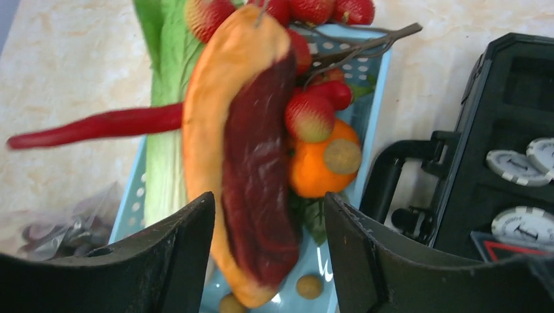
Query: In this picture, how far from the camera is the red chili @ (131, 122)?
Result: Around 19.5 cm.
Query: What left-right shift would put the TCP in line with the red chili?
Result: 9.7 cm left.
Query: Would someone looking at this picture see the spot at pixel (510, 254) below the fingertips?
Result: Yes.
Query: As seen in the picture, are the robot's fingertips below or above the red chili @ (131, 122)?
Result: Below.
